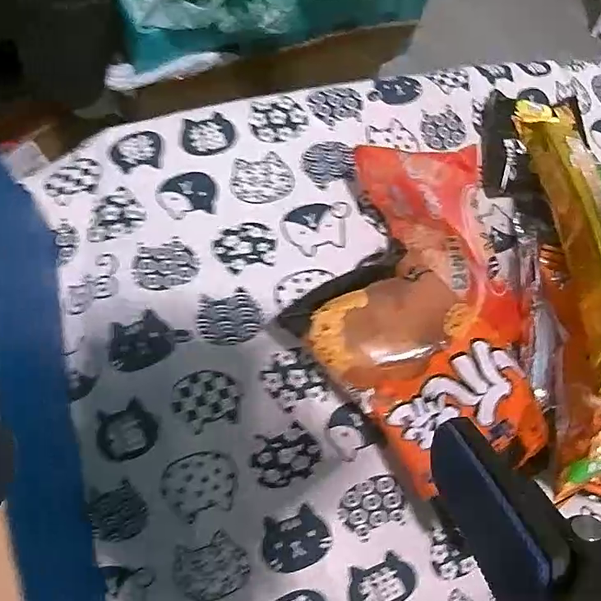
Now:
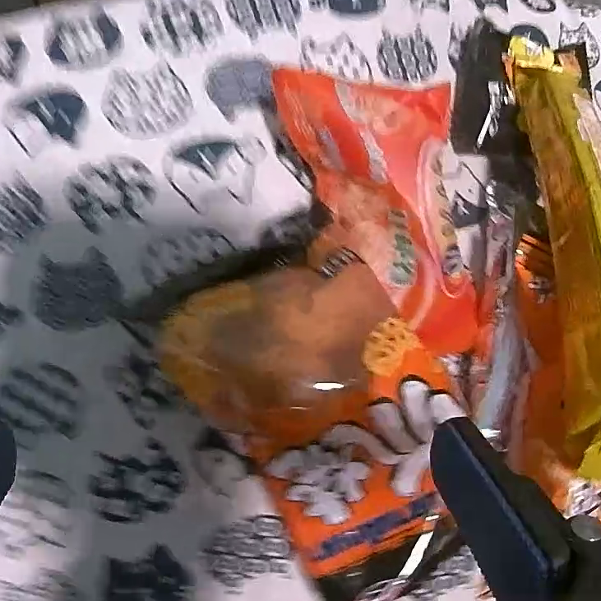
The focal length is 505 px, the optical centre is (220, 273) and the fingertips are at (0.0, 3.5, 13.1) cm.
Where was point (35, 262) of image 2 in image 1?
[195, 297]
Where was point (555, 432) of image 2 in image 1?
[586, 375]
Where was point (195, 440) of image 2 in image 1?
[325, 420]
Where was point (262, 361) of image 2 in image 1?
[377, 338]
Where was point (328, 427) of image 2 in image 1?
[426, 381]
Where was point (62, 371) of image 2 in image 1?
[223, 374]
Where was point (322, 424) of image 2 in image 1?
[421, 379]
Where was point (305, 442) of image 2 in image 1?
[411, 396]
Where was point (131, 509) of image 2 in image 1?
[282, 476]
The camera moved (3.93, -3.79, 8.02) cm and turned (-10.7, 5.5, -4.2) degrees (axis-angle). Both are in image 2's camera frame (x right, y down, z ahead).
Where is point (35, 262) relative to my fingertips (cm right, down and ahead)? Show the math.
In image 1: (195, 297)
Lens distortion: too large to triangulate
Depth ≈ 21.2 cm
Right of the camera ≈ -8.1 cm
Down from the camera ≈ -0.5 cm
Offset = (right, down, depth) - fingertips = (-8.1, -0.5, 21.2) - (0.0, 3.5, 13.1) = (-8.1, -4.0, 8.1) cm
Would closing now pinch that exact spot? no
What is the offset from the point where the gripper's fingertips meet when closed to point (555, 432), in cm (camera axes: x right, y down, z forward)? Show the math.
In image 1: (586, 375)
Lens distortion: large, but it has little effect on this depth
Corrected for the turn = (586, 375) rotated by (10.7, -5.5, 4.2) degrees = (505, 299)
Shift in y = 299 - 432 = -133 px
Pixels from centre = 299 - 273 = 26 px
Depth = (focal length · move down - pixels from centre · move ahead) / shift = (505 · (-3.79) - 26 · 8.02) / (-133) = (-1913.95 - 208.52) / (-133) = -2122.47 / (-133) = 16.0 cm
Right of the camera ≈ 13.2 cm
Down from the camera ≈ 6.2 cm
Offset = (right, down, depth) - fingertips = (13.2, 6.2, 16.0) - (0.0, 3.5, 13.1) = (13.2, 2.7, 2.9) cm
Would closing now pinch that exact spot? no
